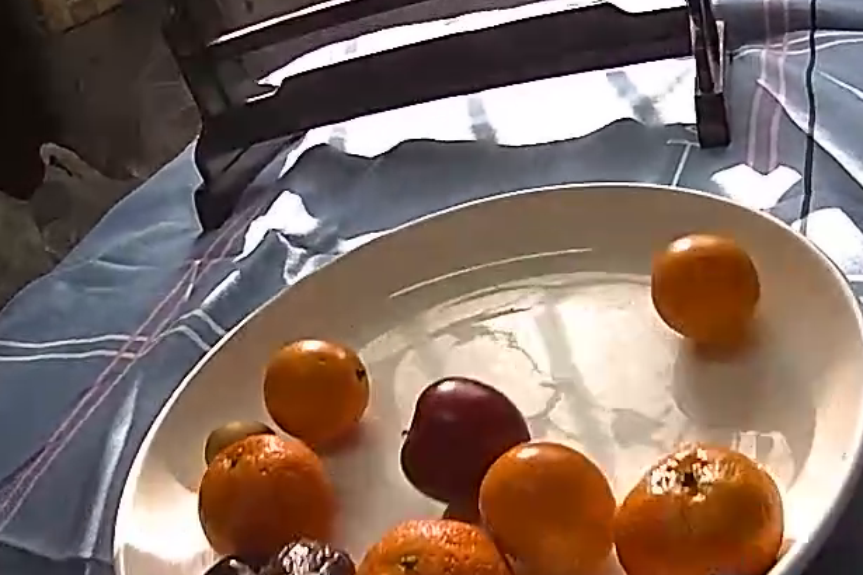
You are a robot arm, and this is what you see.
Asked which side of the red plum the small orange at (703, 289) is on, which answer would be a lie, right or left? left
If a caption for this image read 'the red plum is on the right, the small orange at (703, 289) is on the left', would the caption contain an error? yes
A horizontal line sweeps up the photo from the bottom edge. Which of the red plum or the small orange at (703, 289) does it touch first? the red plum
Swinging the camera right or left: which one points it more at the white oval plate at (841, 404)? right
